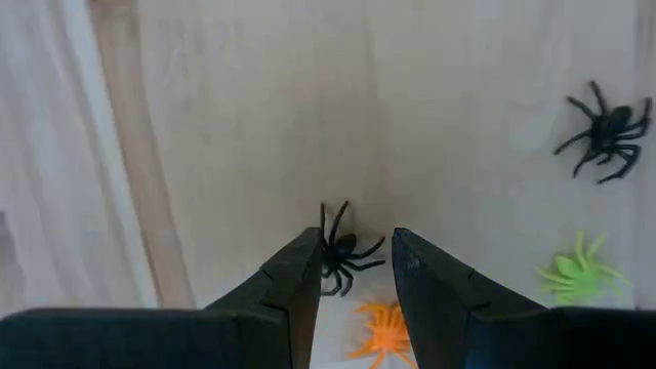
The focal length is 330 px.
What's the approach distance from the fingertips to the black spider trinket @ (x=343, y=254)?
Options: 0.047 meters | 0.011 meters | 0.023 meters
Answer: 0.011 meters
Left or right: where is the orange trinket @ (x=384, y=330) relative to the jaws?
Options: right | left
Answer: right
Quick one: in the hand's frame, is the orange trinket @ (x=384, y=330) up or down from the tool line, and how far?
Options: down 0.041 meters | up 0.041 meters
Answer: down 0.041 meters
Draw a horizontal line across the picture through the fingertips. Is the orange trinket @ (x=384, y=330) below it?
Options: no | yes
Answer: yes
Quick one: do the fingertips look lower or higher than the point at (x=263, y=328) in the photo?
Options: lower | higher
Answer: higher
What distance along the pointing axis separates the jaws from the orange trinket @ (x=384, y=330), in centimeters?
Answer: 0.6 centimeters.
